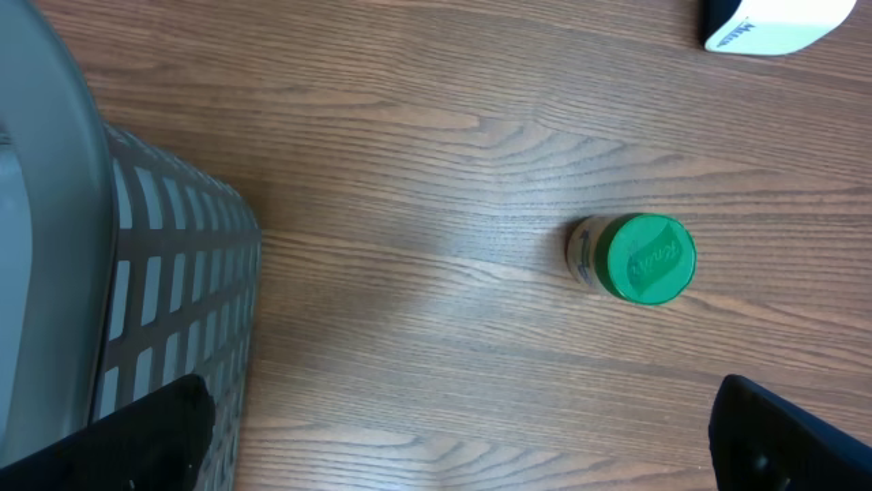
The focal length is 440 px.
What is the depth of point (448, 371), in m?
0.391
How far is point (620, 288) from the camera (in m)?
0.310
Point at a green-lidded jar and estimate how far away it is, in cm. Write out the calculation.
Pixel: (631, 251)
Opposite edges: (631, 214), (631, 302)
Apparent size = 302 - 214 = 88 px
Physical size: about 6.1 cm
Distance from the camera = focal length * physical size / apparent size = 440 * 6.1 / 88 = 30.5 cm
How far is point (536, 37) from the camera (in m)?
0.380
